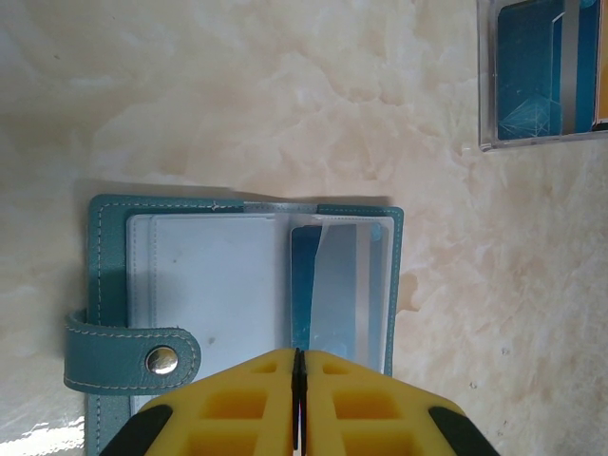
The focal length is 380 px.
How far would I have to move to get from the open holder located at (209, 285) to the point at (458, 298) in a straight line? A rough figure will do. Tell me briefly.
It's about 20 cm.
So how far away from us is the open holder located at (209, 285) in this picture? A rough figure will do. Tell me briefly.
About 15 cm.
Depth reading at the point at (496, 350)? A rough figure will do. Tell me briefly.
It's 31 cm away.
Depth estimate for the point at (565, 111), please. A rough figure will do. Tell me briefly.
About 25 cm.
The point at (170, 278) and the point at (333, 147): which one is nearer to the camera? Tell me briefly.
The point at (170, 278).
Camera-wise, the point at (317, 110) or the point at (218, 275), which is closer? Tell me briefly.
The point at (218, 275) is nearer.
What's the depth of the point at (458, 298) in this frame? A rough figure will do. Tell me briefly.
Depth: 27 cm.
